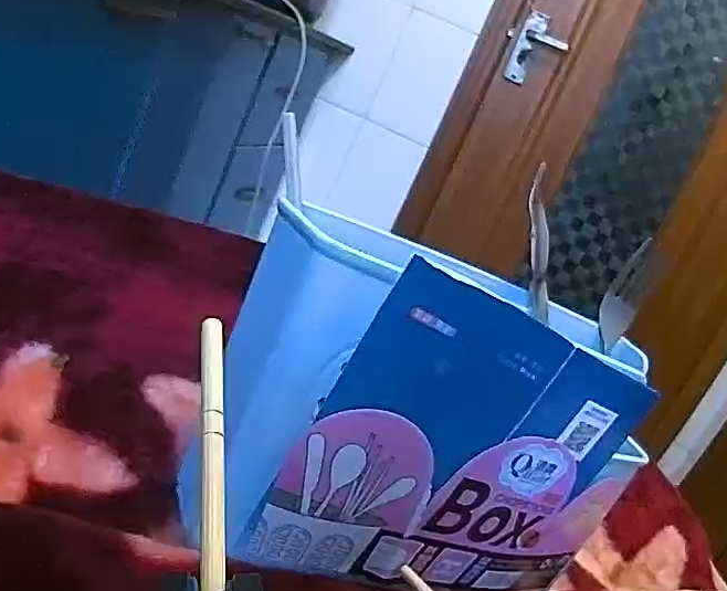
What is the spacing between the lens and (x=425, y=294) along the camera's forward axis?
0.20m

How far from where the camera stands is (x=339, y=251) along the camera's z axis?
0.20 m

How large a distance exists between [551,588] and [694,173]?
137.9cm

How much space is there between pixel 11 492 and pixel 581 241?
4.863 feet

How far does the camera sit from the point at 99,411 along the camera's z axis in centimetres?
25.5

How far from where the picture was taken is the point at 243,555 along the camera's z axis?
0.22 metres

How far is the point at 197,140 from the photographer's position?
42.68 inches

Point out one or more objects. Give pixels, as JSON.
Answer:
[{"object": "chopstick", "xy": [211, 456]}]

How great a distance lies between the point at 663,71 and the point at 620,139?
20.0 cm

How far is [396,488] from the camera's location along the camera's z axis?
0.22 metres

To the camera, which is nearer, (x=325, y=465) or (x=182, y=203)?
(x=325, y=465)

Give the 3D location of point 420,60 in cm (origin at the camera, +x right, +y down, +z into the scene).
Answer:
(14.9, -54.8, 152.7)

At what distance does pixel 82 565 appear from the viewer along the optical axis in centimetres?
18.1

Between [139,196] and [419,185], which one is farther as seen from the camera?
[419,185]

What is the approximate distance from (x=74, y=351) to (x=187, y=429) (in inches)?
2.50

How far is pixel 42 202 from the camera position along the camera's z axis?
0.42m

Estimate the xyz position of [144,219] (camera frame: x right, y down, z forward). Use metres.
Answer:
(-0.155, -0.058, 0.471)

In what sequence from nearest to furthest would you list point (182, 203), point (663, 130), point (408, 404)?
point (408, 404) → point (182, 203) → point (663, 130)
